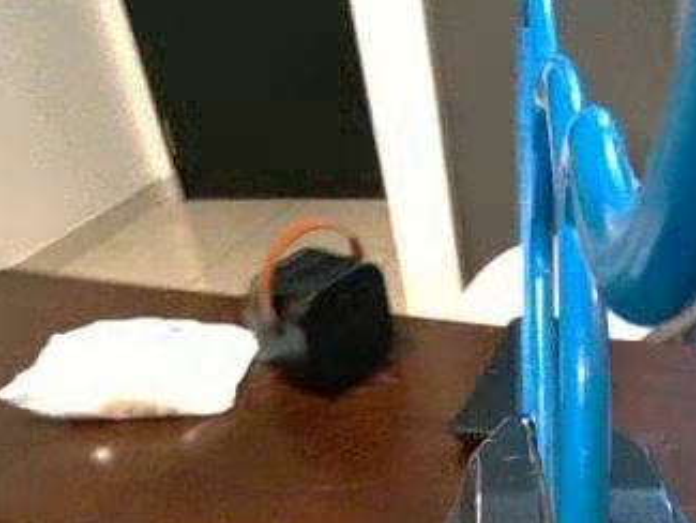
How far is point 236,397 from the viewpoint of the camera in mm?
574

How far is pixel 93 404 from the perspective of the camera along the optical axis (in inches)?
22.71

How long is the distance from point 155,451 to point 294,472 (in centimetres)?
9.6

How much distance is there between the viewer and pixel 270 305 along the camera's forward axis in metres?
0.577

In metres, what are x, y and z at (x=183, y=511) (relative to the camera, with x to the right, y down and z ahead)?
(-0.088, 0.136, 0.483)

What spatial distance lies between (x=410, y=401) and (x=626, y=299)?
0.478 m

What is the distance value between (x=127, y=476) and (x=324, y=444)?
0.376 feet

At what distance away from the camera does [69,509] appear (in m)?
0.501

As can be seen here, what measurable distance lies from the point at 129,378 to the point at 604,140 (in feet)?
1.767

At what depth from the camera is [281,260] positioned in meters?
0.602

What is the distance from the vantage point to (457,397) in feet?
1.701

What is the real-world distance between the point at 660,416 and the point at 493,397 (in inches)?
3.88

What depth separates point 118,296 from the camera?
77.6 centimetres

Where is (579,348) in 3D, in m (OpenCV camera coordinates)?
(0.018, 0.007, 0.068)

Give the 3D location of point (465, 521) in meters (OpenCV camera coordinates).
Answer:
(0.011, 0.025, 0.082)

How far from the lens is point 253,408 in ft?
1.826

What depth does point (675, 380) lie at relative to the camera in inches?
19.19
